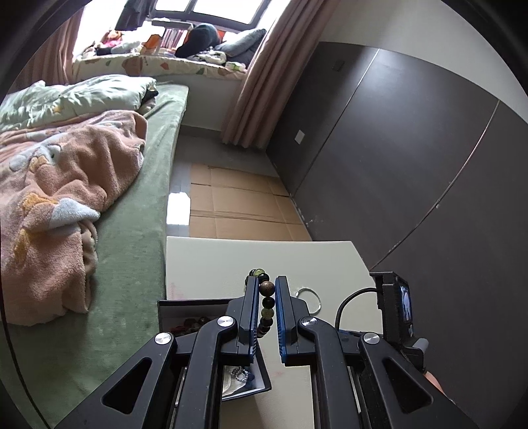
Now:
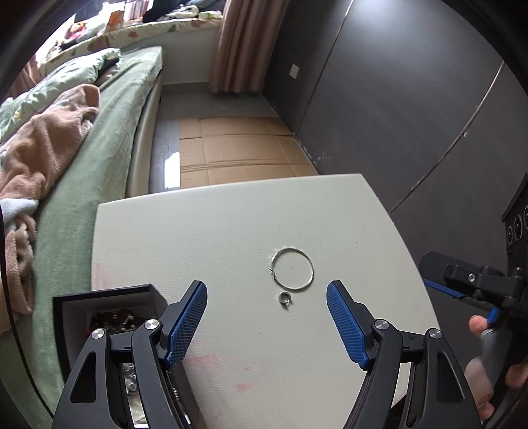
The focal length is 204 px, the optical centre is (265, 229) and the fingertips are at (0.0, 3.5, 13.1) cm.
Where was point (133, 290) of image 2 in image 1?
[215, 302]
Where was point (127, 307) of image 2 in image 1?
[207, 315]
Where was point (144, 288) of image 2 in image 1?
[225, 301]
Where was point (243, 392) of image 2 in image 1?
[278, 377]
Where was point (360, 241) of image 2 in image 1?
[349, 288]
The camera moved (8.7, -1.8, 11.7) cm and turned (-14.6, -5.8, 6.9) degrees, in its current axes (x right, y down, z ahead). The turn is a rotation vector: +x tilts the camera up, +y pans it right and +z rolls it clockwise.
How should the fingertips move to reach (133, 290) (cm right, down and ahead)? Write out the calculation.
In image 1: (215, 302)
Lens distortion: too large to triangulate
Depth by eye ≈ 12.1 cm
Right of the camera ≈ -9.7 cm
Down from the camera ≈ 4.5 cm
Offset = (right, down, depth) − fingertips = (-9.7, 4.5, 12.1) − (0.0, 3.5, 13.1) = (-9.7, 1.0, -1.0) cm
Between the fingers? no
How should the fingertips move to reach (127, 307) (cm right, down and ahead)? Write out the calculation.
In image 1: (207, 315)
Lens distortion: too large to triangulate
Depth by eye ≈ 13.1 cm
Right of the camera ≈ -11.5 cm
Down from the camera ≈ 6.4 cm
Offset = (right, down, depth) − fingertips = (-11.5, 6.4, 13.1) − (0.0, 3.5, 13.1) = (-11.5, 2.9, 0.0) cm
Between the fingers? no
